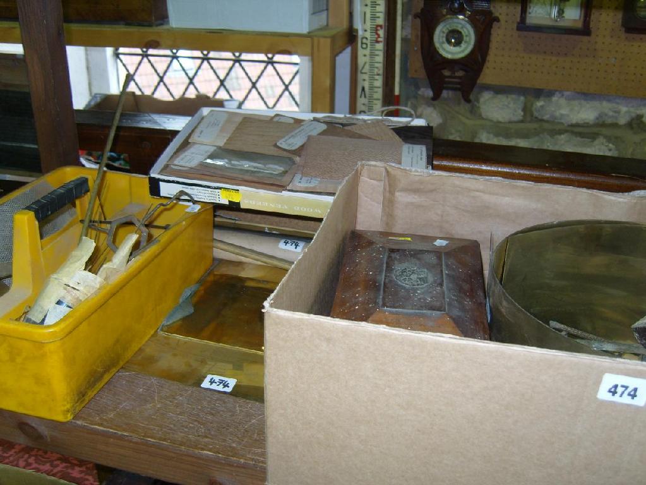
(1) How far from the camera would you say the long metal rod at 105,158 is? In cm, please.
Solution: Approximately 123.5 cm.
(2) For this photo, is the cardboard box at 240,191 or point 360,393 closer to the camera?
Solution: Point 360,393 is nearer.
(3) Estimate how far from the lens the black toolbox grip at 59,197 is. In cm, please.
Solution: About 117.1 cm.
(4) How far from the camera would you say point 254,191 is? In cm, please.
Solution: Around 123.2 cm.
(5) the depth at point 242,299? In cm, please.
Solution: Point 242,299 sits about 128.3 cm away.
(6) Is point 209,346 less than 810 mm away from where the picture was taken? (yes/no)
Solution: no
